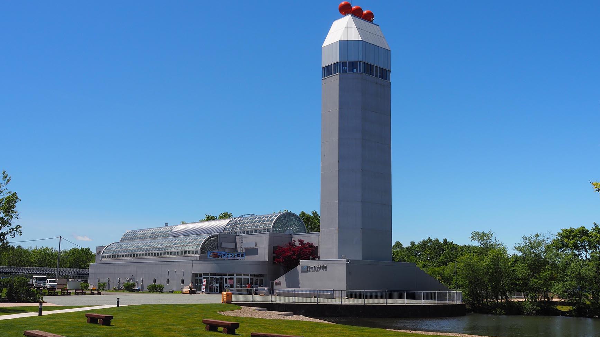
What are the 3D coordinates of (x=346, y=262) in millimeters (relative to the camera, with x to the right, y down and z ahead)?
(4899, 10002, 58322)

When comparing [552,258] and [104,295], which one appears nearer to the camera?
[104,295]

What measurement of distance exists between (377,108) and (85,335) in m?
49.8

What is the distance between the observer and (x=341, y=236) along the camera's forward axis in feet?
203

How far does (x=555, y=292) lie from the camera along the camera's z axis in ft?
204

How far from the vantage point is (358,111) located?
2508 inches

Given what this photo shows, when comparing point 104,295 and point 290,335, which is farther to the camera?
point 104,295

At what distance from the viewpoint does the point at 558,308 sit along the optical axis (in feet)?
211

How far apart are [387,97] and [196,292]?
32533mm

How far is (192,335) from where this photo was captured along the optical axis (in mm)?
22357

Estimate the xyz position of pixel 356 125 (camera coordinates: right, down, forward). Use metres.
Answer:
(6.51, -5.03, 63.52)

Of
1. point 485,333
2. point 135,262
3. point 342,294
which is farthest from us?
point 135,262

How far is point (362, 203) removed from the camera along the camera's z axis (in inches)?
2463

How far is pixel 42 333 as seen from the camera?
1691 centimetres

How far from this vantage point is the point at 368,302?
4935 centimetres

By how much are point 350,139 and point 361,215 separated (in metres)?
8.81

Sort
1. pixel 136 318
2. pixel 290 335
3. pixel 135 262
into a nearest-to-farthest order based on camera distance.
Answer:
pixel 290 335 < pixel 136 318 < pixel 135 262

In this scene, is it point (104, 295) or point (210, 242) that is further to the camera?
point (210, 242)

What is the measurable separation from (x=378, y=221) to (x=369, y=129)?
10687 millimetres

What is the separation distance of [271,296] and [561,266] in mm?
36309

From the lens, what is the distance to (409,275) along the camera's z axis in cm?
6296

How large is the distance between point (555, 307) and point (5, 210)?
59498 millimetres

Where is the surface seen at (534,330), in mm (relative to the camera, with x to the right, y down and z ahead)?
(17274, 11954, 40827)
